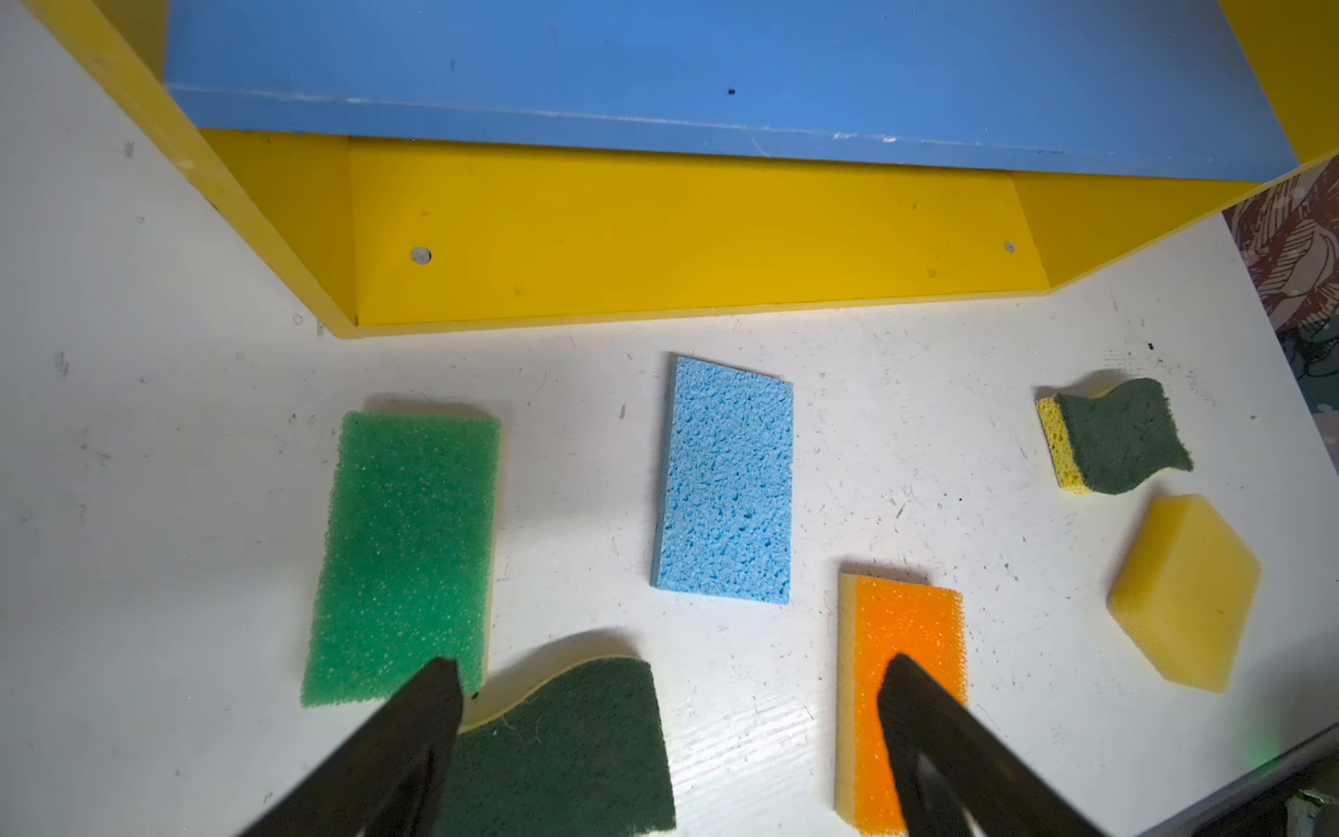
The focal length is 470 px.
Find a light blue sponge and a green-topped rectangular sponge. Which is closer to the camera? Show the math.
Light blue sponge: at (722, 553), depth ≈ 25.2 cm
Green-topped rectangular sponge: at (406, 573), depth ≈ 20.5 cm
Comparison: 20.5 < 25.2
Closer: green-topped rectangular sponge
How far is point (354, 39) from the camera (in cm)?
12.6
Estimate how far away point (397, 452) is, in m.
0.215
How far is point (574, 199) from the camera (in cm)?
28.2
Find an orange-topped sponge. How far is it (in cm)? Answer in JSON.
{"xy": [899, 617], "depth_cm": 26.4}
